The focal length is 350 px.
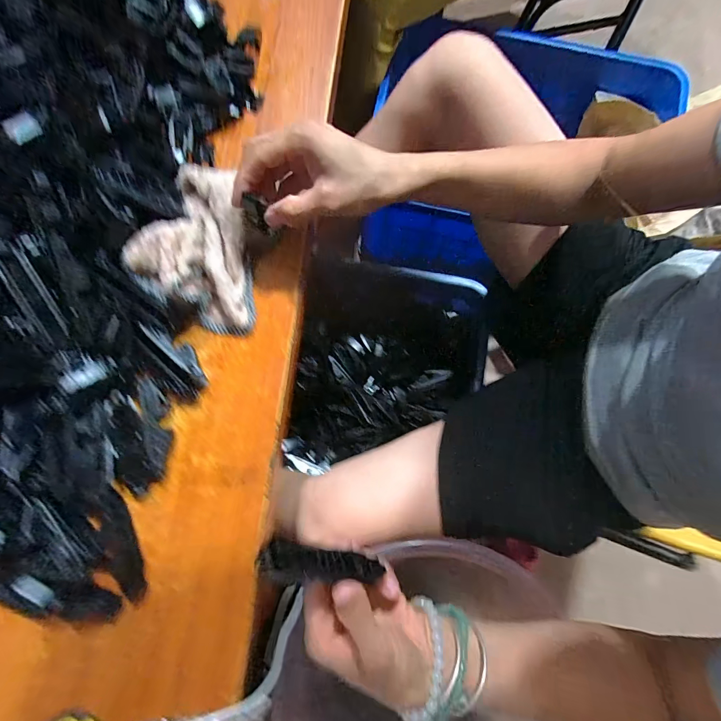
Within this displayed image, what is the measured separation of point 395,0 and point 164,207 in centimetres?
56.3

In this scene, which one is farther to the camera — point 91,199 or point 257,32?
point 257,32

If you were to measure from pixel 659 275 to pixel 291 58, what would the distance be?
414 millimetres

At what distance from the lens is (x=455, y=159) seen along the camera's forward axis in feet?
0.916

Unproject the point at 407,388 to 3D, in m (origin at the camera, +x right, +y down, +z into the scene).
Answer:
(0.081, 0.048, 0.616)

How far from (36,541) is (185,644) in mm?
134

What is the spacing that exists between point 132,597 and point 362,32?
32.37 inches

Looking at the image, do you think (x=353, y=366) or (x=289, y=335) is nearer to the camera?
(x=289, y=335)

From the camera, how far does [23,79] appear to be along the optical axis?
0.272m

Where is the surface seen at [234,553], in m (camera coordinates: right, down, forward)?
(-0.100, 0.153, 0.281)

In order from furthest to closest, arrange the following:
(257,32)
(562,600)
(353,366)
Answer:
(562,600), (353,366), (257,32)

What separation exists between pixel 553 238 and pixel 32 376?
505 millimetres

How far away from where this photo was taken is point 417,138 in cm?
44.1

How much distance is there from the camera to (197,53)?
0.329 metres

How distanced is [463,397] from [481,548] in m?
0.250

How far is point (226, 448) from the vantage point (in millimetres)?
295

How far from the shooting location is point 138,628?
0.884ft

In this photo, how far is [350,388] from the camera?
0.617 meters

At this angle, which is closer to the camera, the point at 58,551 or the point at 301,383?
the point at 58,551

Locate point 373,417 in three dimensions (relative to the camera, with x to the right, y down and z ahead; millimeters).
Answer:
(21, 97, 602)

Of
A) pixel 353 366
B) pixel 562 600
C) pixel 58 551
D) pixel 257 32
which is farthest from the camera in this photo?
pixel 562 600

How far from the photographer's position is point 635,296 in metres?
0.348

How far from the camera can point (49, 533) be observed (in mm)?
265
